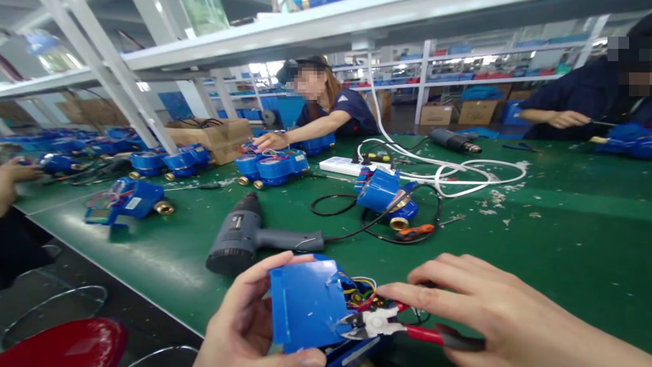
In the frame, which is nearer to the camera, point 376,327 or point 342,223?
point 376,327

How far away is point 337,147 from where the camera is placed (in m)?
1.07

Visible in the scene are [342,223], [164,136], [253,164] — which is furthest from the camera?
[164,136]

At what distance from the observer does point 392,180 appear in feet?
1.51

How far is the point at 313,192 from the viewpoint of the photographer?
0.64 metres

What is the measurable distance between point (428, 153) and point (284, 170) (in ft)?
1.88

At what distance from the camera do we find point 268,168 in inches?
25.84

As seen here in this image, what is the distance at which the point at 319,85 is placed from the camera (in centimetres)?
107.1

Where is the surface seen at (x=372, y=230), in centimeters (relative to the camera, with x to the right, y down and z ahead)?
(9.4, 12.6, 44.5)

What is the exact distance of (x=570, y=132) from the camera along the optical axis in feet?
3.16

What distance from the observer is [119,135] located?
4.534 ft

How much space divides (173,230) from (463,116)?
194.06 inches

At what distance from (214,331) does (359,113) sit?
1.10 metres

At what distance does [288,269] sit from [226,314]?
0.176 feet

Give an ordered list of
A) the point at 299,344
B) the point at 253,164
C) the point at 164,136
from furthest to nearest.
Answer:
the point at 164,136, the point at 253,164, the point at 299,344

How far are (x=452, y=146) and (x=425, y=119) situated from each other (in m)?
4.00

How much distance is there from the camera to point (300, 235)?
41.1 cm

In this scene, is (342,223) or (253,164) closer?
(342,223)

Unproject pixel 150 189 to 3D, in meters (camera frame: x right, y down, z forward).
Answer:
(-0.431, 0.023, 0.579)

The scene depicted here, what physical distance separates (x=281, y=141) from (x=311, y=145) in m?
0.19

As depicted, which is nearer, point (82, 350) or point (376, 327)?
point (376, 327)

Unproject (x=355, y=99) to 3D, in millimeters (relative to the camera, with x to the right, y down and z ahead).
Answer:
(137, -518, 1094)

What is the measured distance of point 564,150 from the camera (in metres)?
0.80
